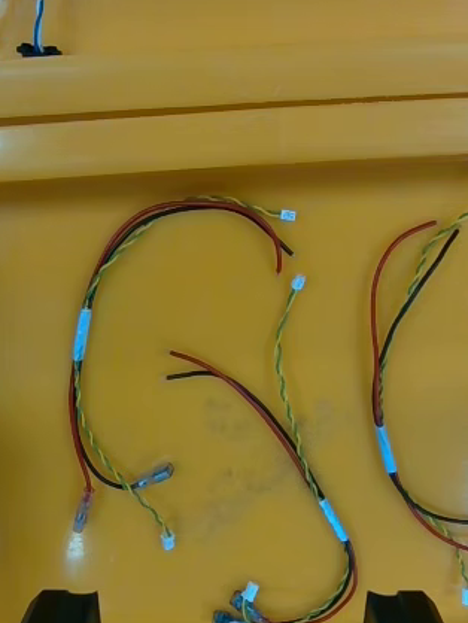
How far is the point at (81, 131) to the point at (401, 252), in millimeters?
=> 135 millimeters.
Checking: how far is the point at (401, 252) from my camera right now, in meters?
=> 0.239 meters.
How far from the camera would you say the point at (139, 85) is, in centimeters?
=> 16.3 centimeters.
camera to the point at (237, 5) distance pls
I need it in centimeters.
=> 21.3 centimeters.
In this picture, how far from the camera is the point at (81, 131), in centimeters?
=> 16.5 centimeters.
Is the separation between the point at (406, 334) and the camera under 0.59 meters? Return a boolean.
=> True
